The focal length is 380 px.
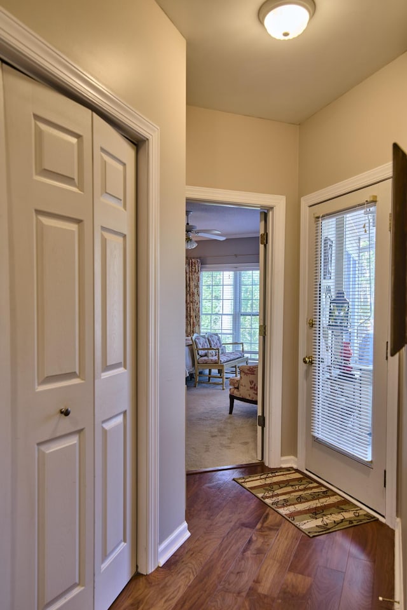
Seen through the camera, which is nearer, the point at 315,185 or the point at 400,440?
the point at 400,440

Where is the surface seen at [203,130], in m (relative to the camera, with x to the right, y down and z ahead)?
(0.00, -1.30, 2.83)

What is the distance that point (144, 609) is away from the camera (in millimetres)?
1622

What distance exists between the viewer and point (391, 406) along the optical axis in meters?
2.26

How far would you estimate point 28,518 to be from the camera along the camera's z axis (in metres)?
1.26

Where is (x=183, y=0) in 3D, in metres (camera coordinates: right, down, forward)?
(-0.10, -1.46, 1.83)

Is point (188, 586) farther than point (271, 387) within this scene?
No

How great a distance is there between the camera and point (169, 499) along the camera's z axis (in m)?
2.01

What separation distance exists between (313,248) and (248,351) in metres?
4.81

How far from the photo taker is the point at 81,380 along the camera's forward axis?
1469 millimetres

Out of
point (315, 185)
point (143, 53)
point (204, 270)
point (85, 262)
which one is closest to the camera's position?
point (85, 262)

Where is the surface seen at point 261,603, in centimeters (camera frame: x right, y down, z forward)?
(26, 131, 167)

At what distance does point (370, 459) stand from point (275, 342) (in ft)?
3.46

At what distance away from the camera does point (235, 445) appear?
363 cm

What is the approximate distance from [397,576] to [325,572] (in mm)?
332

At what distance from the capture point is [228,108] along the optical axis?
285 cm

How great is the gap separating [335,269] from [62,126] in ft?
6.62

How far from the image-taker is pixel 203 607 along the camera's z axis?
5.41ft

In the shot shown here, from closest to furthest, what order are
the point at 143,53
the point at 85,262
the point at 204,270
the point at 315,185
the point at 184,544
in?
the point at 85,262 → the point at 143,53 → the point at 184,544 → the point at 315,185 → the point at 204,270

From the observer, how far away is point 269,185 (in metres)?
3.03

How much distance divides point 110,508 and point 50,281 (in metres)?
1.02

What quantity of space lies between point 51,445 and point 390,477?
1.96 m
